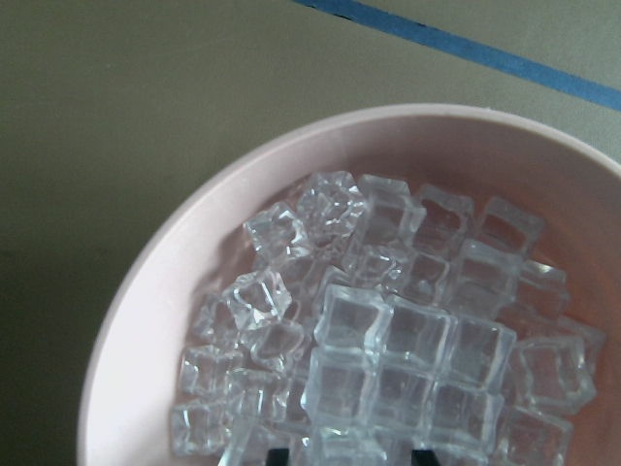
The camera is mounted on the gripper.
> what's the real distance the spot at (340, 146) to the spot at (213, 141)
Report lengths in inches. Return JSON.
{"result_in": 3.9}
> Camera-to-spot at (340, 146) range (inches)? Return JSON.
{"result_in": 5.8}
> which is deeper the spot at (224, 30) or the spot at (176, 309)
Return JSON.
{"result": "spot at (224, 30)"}
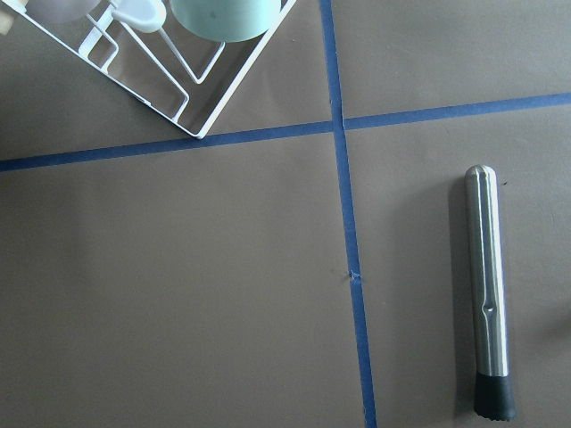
> what's the real distance the spot at (539, 281) to the spot at (394, 316)
Report lengths in inches. Return JSON.
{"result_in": 5.0}
> Camera-to-spot at (539, 281) range (inches)? Return JSON.
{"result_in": 14.0}
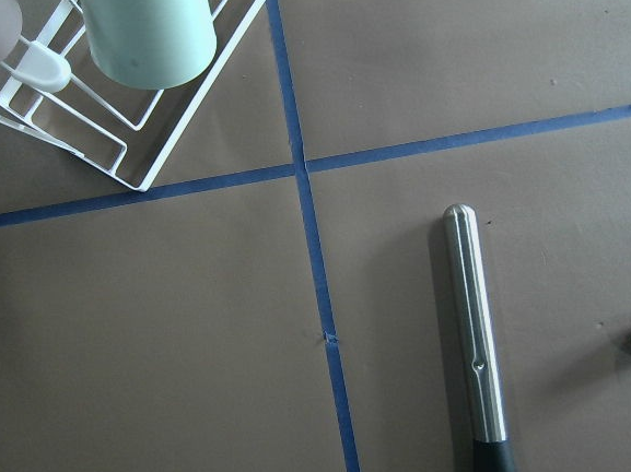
> what's the real distance the spot at (41, 276) to the spot at (591, 281)
Report lengths in inches. Return JSON.
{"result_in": 16.5}
> Camera-to-spot at (547, 179) range (inches)? Return JSON.
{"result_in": 15.3}
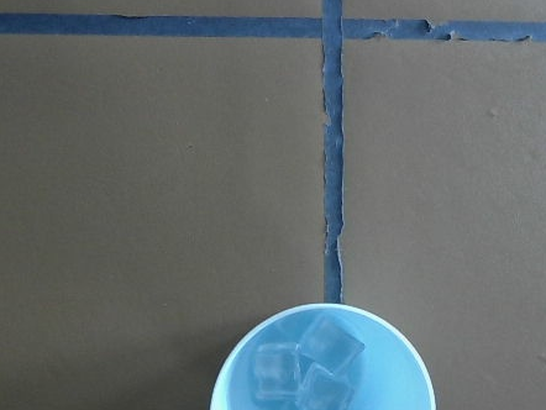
> what's the real distance the spot at (134, 85) to the spot at (9, 331)
Report lengths in inches. Return JSON.
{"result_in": 5.3}
> Camera-to-spot at (94, 143) range (inches)? Return JSON.
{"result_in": 11.5}
